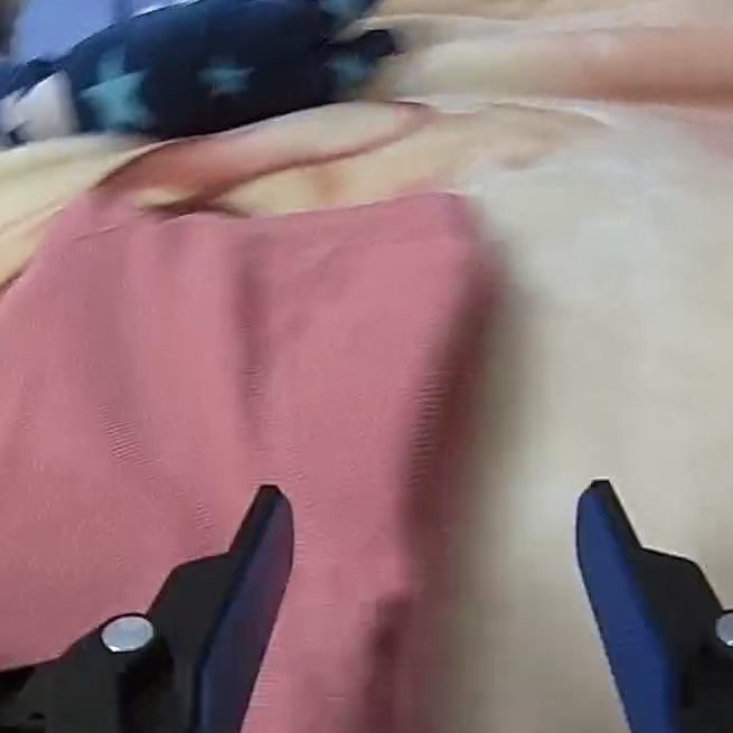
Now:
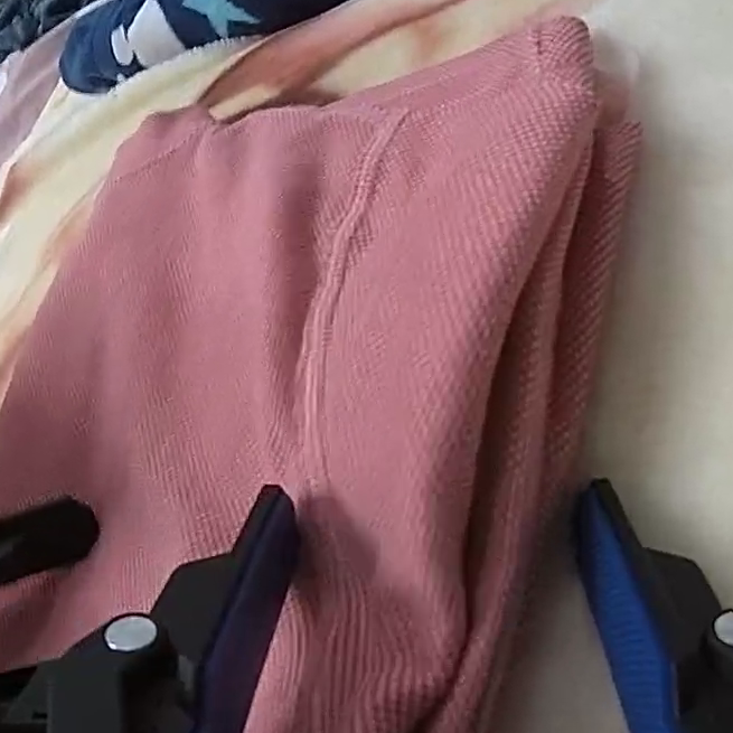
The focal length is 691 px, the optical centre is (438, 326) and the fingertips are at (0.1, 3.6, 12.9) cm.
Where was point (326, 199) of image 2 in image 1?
[264, 288]
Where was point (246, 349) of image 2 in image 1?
[203, 400]
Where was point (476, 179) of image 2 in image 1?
[395, 292]
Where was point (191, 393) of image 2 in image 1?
[150, 429]
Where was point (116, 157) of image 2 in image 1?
[51, 222]
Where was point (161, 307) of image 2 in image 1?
[111, 355]
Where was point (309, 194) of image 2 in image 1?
[251, 288]
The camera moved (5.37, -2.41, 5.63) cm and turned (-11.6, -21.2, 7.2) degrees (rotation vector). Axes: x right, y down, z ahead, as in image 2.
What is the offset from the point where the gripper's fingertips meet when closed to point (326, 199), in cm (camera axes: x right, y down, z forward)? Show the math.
Match in image 1: (264, 288)
Lens distortion: small
With the camera's turn undone = (264, 288) rotated by (11.6, 21.2, -7.2) degrees = (510, 152)
Disparity in x = 510 - 326 = 184 px
Pixels from centre = 510 - 438 = 72 px
Depth = (focal length * move right - pixels from centre * move ahead) / disparity = (691 * 5.37 - 72 * 5.63) / 184 = (3710.67 - 405.36) / 184 = 3305.31 / 184 = 18.0 cm
Right of the camera = (x - centre x) * depth / focal length = (326 - 438) * 18.0 / 691 = -2.9 cm
Down from the camera = (y - centre y) * depth / focal length = (199 - 326) * 18.0 / 691 = -3.3 cm
Offset = (right, down, depth) - fingertips = (-2.9, -3.3, 18.0) - (0.1, 3.6, 12.9) = (-3.0, -6.9, 5.1) cm
Would the fingertips close on that exact spot? no
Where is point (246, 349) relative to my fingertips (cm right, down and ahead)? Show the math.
Match in image 1: (203, 400)
Lens distortion: small
With the camera's turn undone = (203, 400) rotated by (11.6, 21.2, -7.2) degrees = (469, 270)
Disparity in x = 469 - 246 = 223 px
Pixels from centre = 469 - 438 = 31 px
Depth = (focal length * move right - pixels from centre * move ahead) / disparity = (691 * 5.37 - 31 * 5.63) / 223 = (3710.67 - 174.53) / 223 = 3536.14 / 223 = 15.9 cm
Right of the camera = (x - centre x) * depth / focal length = (246 - 438) * 15.9 / 691 = -4.4 cm
Down from the camera = (y - centre y) * depth / focal length = (349 - 326) * 15.9 / 691 = 0.5 cm
Offset = (right, down, depth) - fingertips = (-4.4, 0.5, 15.9) - (0.1, 3.6, 12.9) = (-4.5, -3.1, 3.0) cm
Would the fingertips close on that exact spot? no
